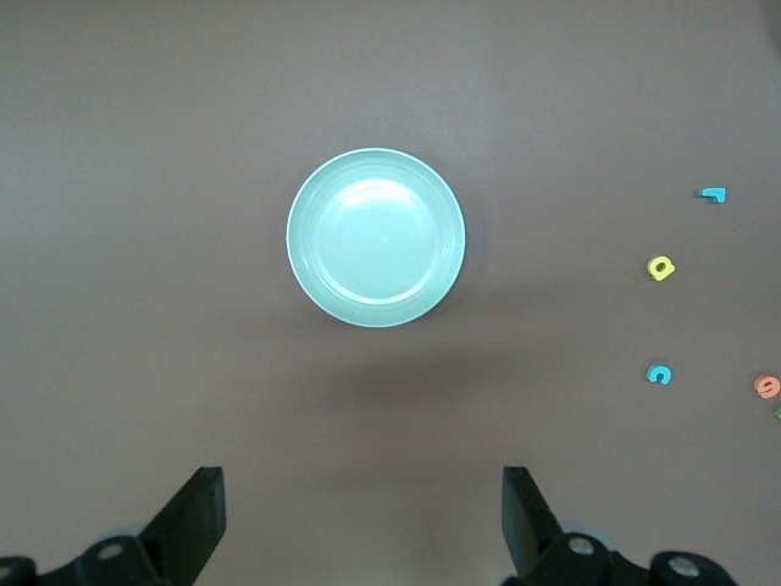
Input: does the green plate @ [376, 238] fall within 20 centimetres of gripper tips
(Y/N)
Output: N
